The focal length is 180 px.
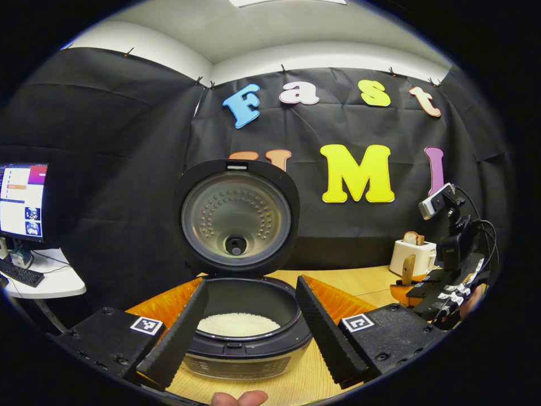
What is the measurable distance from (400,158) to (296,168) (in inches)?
20.30

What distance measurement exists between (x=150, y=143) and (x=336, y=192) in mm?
941

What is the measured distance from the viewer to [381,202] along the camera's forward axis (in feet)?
2.23

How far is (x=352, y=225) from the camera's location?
2.333ft

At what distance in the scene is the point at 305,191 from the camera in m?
0.78

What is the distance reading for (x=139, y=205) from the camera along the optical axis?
2.253 feet

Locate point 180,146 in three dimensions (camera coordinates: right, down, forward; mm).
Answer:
(-516, -377, 895)

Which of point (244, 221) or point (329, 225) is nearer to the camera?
point (244, 221)

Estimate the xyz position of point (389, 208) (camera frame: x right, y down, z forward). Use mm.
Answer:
(526, 25, 667)

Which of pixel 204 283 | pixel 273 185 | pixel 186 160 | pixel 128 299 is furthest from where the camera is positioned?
pixel 186 160

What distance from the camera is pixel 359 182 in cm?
70.6

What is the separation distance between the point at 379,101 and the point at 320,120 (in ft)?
1.24

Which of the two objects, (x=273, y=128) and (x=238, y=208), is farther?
(x=273, y=128)

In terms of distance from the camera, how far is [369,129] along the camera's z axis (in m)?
0.69

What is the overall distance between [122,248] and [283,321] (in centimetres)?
78.4

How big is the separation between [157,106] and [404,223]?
1.42m

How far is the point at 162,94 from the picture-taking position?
71.4 centimetres

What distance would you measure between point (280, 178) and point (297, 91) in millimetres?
889

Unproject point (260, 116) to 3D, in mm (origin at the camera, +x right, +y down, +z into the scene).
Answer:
(-45, -547, 891)

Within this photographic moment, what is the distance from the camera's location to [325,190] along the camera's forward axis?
2.465 ft

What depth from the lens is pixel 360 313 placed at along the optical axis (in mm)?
74

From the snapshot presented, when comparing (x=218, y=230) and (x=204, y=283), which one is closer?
(x=204, y=283)

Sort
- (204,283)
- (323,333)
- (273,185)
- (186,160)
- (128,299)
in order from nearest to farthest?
(323,333) < (204,283) < (273,185) < (128,299) < (186,160)
